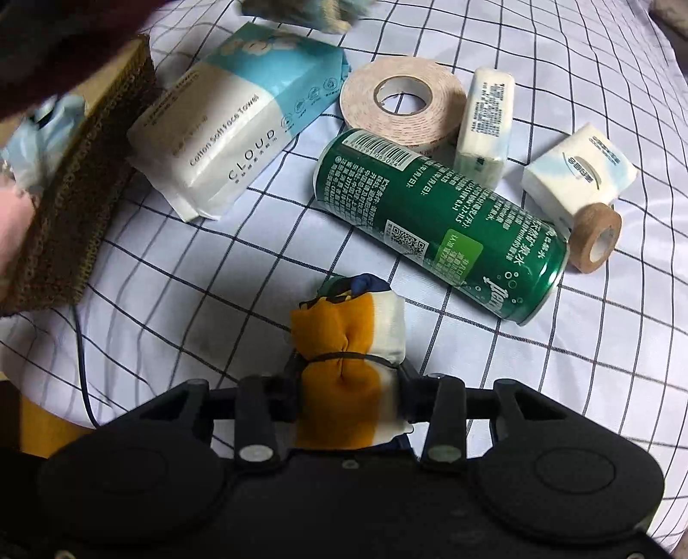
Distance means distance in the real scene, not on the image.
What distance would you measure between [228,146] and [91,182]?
112 mm

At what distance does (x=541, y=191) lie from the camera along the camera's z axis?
165 mm

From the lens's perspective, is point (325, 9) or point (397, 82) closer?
point (325, 9)

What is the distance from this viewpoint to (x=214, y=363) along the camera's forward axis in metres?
0.174

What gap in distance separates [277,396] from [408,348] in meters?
0.093

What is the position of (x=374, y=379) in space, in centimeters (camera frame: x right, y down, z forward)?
(0.7, 3.3, 10.8)

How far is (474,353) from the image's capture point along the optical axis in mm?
165

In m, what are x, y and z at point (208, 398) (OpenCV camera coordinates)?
(-0.043, 0.034, 0.084)

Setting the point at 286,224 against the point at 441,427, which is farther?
the point at 286,224

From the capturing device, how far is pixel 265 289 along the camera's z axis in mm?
186

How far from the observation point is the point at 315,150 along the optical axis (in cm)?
22.0

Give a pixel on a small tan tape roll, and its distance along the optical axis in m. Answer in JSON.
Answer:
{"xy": [596, 235], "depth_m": 0.137}

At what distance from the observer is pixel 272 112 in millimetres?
177

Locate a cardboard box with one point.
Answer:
(81, 172)

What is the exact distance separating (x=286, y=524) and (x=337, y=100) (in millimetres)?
253

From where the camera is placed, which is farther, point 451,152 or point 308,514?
point 451,152

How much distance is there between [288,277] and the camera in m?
0.189

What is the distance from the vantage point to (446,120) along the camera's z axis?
0.187 meters

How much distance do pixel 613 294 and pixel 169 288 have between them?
291 mm
